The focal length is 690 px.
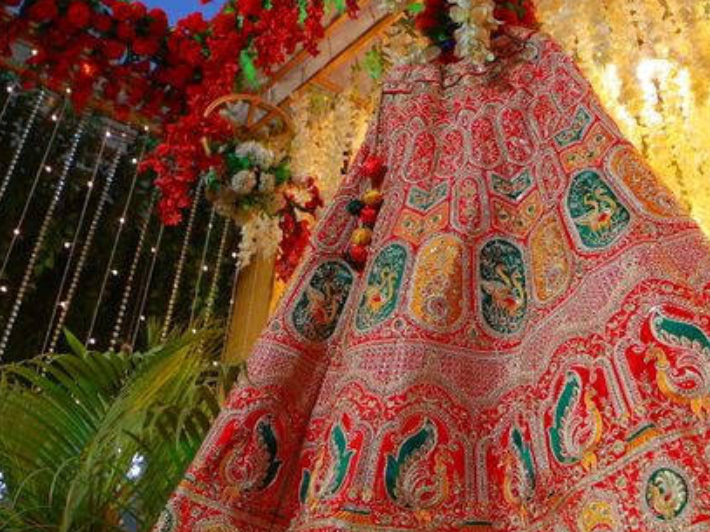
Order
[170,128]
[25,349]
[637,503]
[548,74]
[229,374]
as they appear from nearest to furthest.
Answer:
[637,503] < [548,74] < [229,374] < [170,128] < [25,349]

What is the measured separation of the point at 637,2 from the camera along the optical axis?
2.34 m

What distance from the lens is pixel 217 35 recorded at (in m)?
3.48

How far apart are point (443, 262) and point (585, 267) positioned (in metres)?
0.27

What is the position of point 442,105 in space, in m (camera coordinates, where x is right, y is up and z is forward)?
(0.22, 0.40, 1.65)

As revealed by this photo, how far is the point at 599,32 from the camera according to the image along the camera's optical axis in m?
2.37

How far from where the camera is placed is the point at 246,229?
309 centimetres

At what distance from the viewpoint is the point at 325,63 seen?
3.30 meters

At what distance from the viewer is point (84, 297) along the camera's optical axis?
4.03m

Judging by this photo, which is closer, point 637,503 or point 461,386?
point 637,503

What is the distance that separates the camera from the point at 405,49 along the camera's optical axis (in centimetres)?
198

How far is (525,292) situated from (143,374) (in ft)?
3.86

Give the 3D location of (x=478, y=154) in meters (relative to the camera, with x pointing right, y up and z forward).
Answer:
(0.27, 0.24, 1.45)

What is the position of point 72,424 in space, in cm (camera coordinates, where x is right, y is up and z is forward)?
(-72, -40, 202)

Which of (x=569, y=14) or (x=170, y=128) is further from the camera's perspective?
(x=170, y=128)

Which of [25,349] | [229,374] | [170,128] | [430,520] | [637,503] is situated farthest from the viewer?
[25,349]

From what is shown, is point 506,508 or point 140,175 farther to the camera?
point 140,175

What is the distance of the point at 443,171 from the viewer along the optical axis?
1468 mm

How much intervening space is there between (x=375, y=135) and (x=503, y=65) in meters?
0.37

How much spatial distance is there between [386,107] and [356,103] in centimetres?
156

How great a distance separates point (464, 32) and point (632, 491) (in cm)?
107

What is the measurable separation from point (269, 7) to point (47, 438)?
2.03 metres

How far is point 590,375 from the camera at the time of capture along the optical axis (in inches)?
40.8
